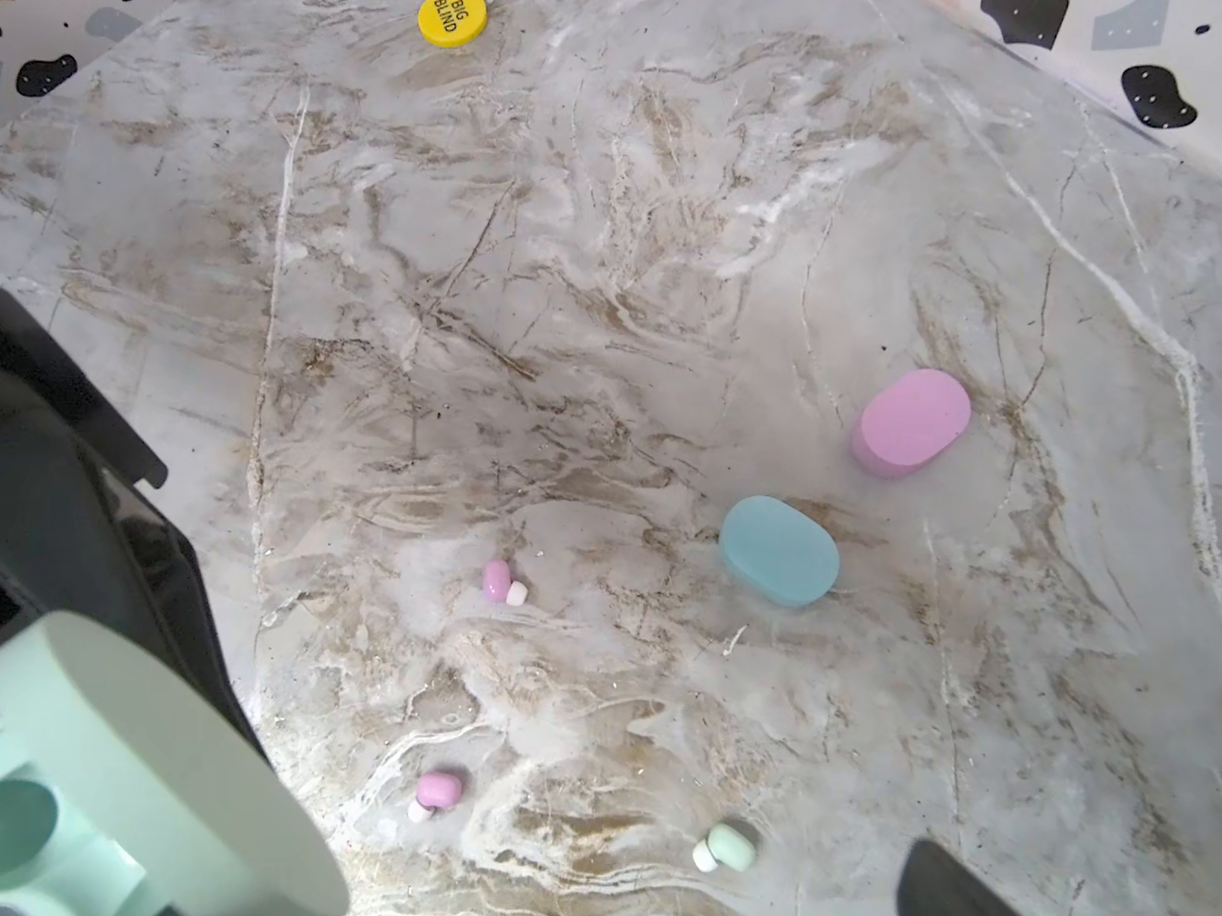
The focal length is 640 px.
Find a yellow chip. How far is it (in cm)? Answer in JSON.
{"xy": [450, 17], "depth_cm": 46.4}
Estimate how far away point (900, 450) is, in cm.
32.5
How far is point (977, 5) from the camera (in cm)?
44.7
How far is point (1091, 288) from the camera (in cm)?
37.0
